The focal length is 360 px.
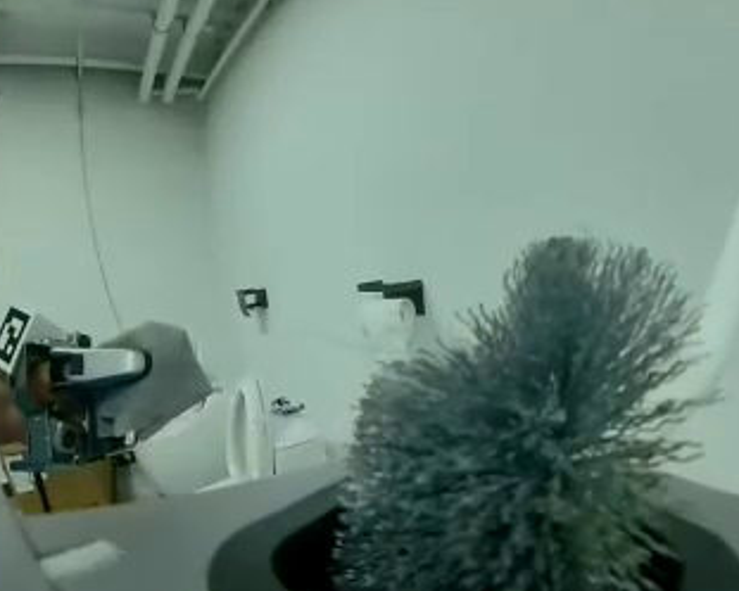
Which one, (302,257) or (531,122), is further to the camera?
(302,257)

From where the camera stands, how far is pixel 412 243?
0.956m

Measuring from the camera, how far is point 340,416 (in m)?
1.440

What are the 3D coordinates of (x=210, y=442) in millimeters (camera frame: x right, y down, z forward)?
(-887, 783, 1930)

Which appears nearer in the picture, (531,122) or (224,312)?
(531,122)

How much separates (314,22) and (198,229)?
5.990 feet

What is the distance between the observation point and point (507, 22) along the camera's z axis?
620mm

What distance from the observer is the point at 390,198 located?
1000mm

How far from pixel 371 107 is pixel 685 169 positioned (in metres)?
0.878

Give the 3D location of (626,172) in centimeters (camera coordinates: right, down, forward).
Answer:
(43.3, -21.9, 48.8)

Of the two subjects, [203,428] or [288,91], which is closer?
[288,91]

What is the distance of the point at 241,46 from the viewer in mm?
1952

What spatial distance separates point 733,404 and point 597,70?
2.175 feet

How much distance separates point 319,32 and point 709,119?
1372 millimetres

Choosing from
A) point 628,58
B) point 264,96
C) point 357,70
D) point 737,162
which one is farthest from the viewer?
point 264,96

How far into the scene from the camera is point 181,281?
2.609 m

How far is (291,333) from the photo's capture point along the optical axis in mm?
1681

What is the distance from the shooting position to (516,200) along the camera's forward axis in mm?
680

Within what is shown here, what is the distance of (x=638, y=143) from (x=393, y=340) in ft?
2.275

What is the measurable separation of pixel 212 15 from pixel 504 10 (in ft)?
7.604

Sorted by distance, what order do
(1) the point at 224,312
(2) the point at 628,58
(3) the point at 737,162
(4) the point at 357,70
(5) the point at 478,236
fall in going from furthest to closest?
1. (1) the point at 224,312
2. (4) the point at 357,70
3. (5) the point at 478,236
4. (2) the point at 628,58
5. (3) the point at 737,162

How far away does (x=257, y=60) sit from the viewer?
1741 millimetres

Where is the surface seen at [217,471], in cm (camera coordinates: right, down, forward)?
(-86.2, 93.8, 191.0)
